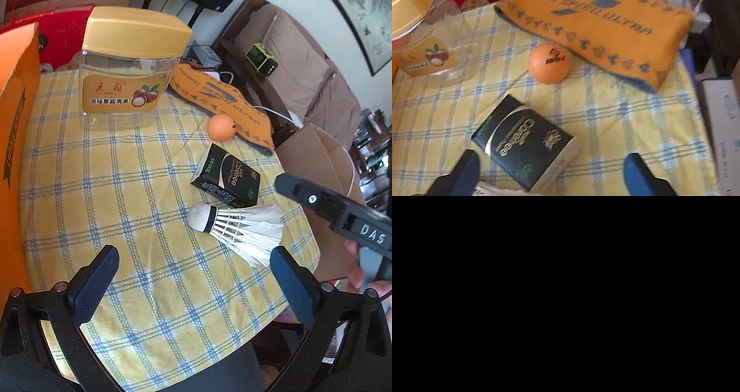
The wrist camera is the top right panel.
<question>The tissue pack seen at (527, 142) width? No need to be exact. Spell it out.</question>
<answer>Five centimetres</answer>
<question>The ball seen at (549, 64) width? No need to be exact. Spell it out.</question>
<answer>Four centimetres</answer>
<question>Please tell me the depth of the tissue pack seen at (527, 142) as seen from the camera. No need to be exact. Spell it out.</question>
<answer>Seventeen centimetres</answer>
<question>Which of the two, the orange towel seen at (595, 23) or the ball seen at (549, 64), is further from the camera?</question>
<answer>The orange towel</answer>
